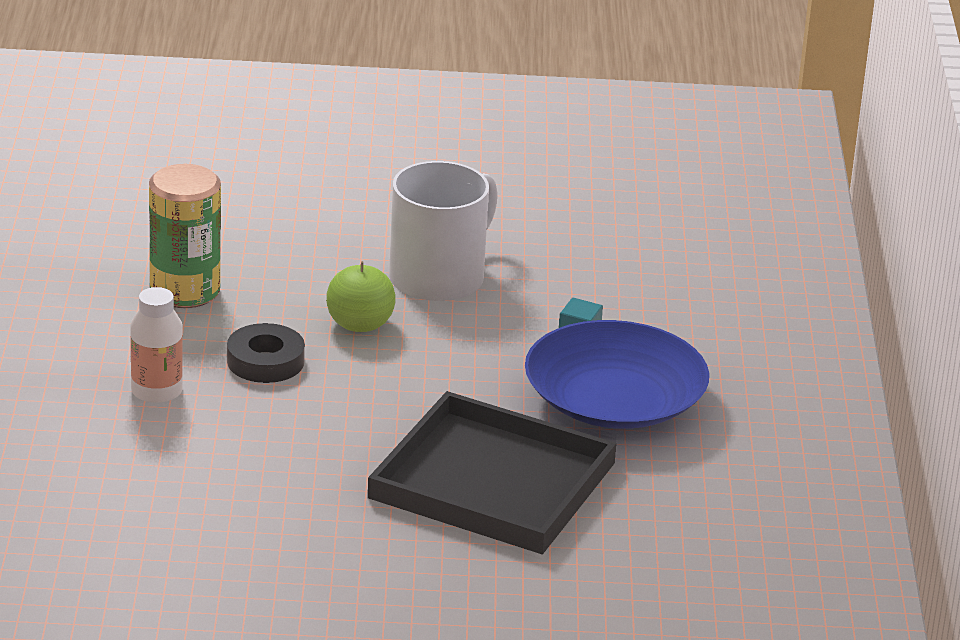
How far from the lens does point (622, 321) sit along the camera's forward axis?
284.2 cm

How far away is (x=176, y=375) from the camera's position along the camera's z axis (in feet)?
9.014

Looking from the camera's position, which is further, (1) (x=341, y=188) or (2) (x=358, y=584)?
(1) (x=341, y=188)

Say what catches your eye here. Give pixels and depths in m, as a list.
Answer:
- tray (492, 472): 2.681 m

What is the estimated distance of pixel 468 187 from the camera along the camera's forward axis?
9.655 ft

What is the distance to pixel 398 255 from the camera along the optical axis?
9.564 ft

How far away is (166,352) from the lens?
272.6 centimetres

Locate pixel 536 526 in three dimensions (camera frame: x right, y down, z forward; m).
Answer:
(0.048, 0.175, 2.617)

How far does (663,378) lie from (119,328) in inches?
19.78

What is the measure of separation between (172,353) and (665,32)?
241.1 cm

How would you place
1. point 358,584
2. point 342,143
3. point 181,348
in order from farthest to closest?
point 342,143, point 181,348, point 358,584

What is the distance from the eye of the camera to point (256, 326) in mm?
2830

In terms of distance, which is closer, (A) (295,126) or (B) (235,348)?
(B) (235,348)

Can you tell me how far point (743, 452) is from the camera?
273.1 cm

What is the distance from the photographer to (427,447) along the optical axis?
270.8 cm

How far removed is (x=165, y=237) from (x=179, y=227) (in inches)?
0.76

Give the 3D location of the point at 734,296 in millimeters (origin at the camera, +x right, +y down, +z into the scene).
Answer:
(243, -22, 2953)

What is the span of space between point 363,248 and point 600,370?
0.992 feet
